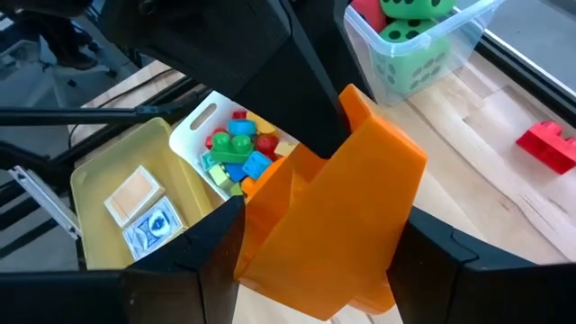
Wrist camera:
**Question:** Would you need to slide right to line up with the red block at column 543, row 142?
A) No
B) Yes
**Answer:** B

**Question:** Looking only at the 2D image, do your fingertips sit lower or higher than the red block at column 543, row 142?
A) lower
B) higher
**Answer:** A

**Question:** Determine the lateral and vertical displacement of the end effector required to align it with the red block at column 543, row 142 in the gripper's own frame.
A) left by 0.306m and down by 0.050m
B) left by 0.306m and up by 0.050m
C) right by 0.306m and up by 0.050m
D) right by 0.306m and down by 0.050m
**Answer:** D

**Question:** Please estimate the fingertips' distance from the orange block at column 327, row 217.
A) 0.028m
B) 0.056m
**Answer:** A

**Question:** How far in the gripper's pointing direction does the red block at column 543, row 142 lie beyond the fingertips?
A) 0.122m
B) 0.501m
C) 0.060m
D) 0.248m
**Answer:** D

